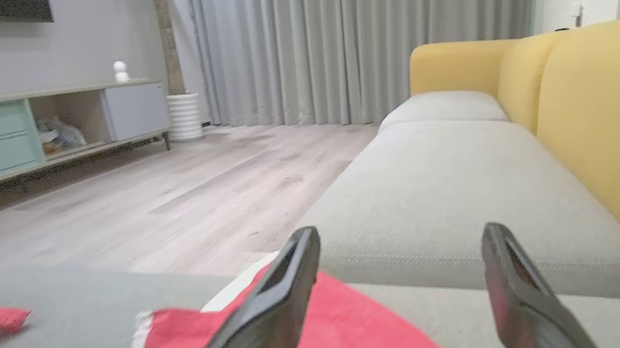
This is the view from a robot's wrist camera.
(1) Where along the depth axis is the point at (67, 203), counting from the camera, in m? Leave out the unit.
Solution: 2.17
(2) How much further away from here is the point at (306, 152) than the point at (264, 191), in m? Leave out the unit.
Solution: 0.76
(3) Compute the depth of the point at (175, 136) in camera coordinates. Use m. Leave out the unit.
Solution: 3.46
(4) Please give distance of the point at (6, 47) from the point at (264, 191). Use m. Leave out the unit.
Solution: 1.68
